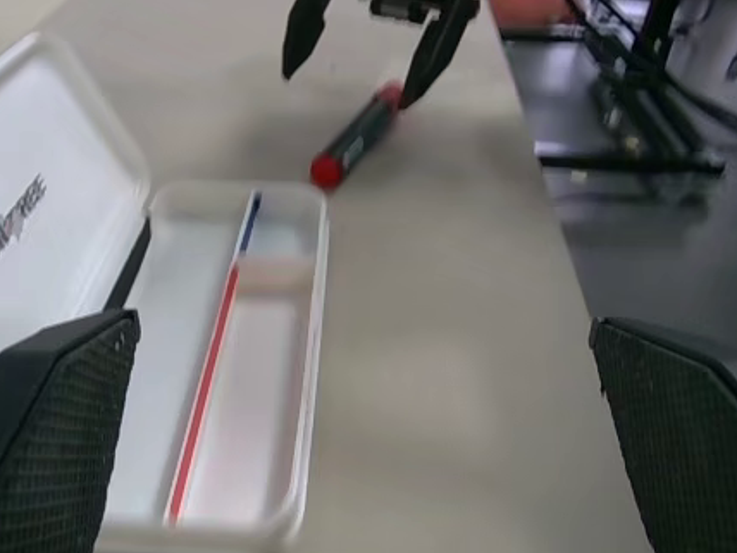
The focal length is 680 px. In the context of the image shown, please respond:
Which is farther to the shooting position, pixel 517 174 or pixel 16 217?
pixel 517 174

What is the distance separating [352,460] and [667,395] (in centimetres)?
15.2

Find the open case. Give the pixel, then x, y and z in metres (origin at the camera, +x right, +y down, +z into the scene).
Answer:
(31, 219), at (-0.125, -0.021, 0.244)

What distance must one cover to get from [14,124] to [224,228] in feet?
0.348

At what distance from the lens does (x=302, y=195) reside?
0.327m

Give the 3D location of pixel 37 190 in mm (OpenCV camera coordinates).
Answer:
(-127, -33, 252)

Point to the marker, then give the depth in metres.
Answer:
[359, 154], 0.373 metres

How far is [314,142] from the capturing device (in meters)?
0.396

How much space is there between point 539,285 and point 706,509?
0.225 metres

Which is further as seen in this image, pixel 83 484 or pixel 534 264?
pixel 534 264

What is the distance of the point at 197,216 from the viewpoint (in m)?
0.331

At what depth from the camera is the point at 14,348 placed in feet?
0.247

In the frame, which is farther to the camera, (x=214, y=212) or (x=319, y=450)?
(x=214, y=212)

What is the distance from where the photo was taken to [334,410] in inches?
9.42

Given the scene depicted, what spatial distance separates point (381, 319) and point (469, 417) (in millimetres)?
58

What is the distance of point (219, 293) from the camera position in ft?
0.943

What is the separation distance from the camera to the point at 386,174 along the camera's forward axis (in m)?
0.369

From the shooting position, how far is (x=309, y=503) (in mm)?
210

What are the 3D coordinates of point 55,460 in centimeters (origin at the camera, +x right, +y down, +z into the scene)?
(-3.3, 1.9, 6.8)
